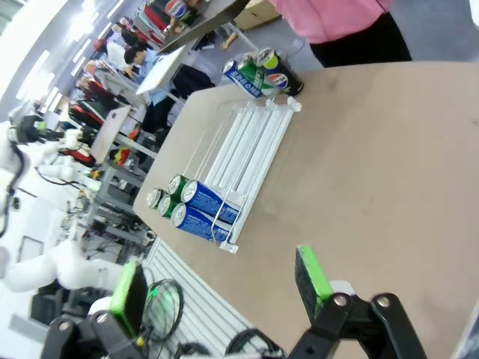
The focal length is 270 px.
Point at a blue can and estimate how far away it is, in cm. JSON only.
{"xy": [230, 70], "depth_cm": 69.7}
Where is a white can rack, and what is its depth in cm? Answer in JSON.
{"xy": [238, 161], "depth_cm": 69.8}
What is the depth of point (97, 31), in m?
3.86
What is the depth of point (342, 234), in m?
0.42
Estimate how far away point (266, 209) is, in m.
0.57
